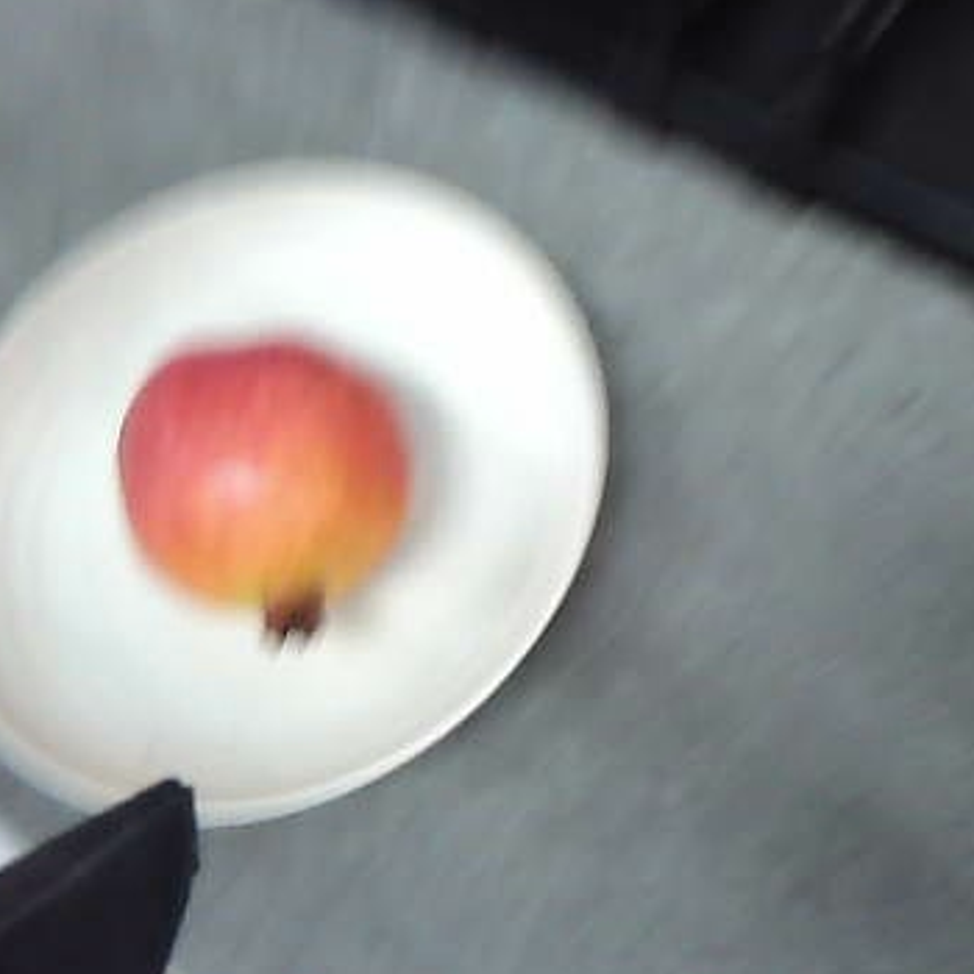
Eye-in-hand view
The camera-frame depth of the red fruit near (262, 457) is 32.1 centimeters.
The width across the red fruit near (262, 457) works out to 7.6 centimeters.
